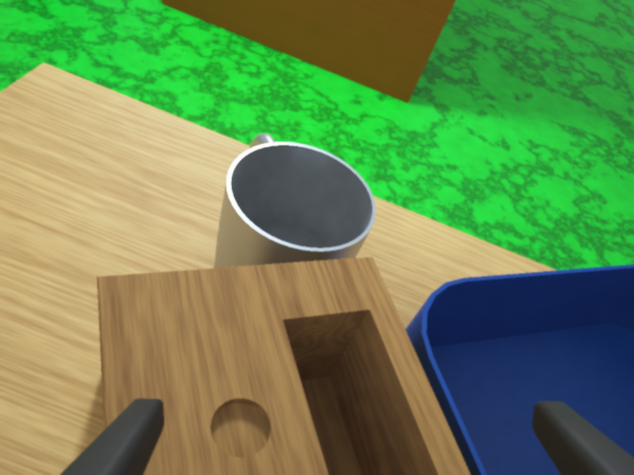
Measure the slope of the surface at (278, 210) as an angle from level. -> 87 deg.
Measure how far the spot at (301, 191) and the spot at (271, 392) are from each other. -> 16.3 centimeters.
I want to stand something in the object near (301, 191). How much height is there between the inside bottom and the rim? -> 6.2 centimeters.
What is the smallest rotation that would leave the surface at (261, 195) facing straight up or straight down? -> 88 deg.
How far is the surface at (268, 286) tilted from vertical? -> 90 deg.
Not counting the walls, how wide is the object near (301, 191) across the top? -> 7.7 centimeters.
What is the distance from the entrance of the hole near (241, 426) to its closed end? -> 0.4 centimeters.
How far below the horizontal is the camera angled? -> 45 deg.
